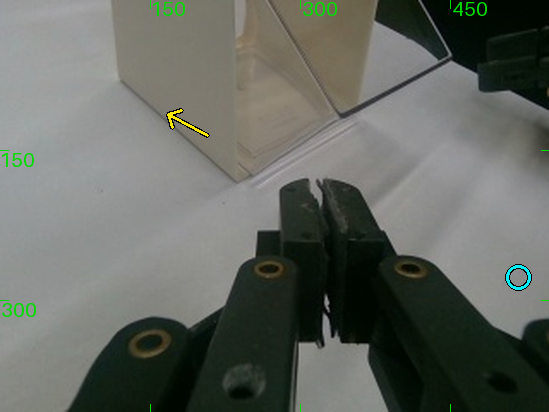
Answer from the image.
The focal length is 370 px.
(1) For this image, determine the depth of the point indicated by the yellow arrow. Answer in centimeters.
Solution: 24.2
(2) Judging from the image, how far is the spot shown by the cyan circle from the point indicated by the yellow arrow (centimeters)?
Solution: 24.3
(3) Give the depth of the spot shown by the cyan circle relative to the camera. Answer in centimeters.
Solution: 22.6
